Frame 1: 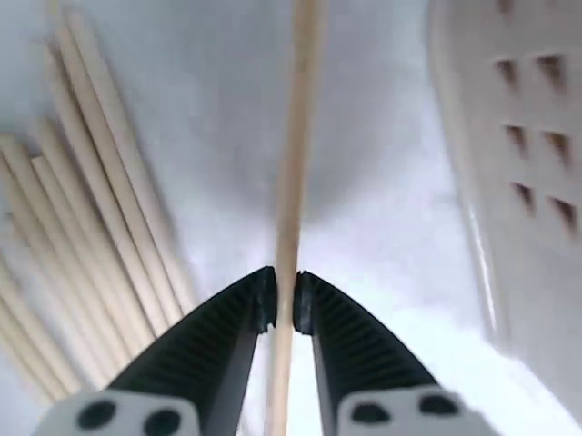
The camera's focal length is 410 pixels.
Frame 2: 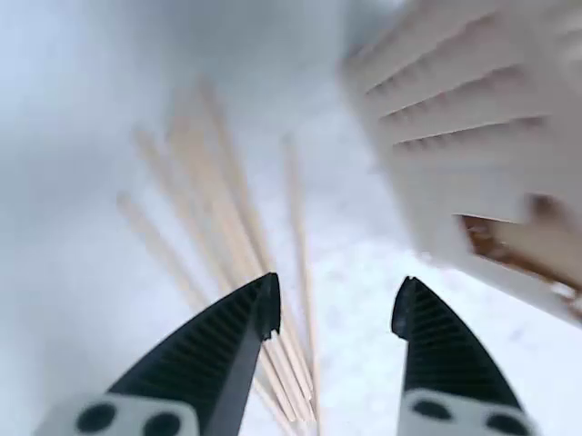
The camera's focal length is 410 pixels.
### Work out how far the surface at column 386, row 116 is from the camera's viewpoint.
8.3 inches

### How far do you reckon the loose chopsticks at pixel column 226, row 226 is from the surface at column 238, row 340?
5.4 inches

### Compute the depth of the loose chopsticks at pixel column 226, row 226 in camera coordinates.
9.1 inches

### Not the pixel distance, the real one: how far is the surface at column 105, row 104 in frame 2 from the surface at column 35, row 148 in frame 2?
1.7 inches

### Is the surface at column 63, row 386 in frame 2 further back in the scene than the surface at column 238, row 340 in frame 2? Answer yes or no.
yes

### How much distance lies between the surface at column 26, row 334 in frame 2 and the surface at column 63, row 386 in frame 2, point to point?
1.4 inches

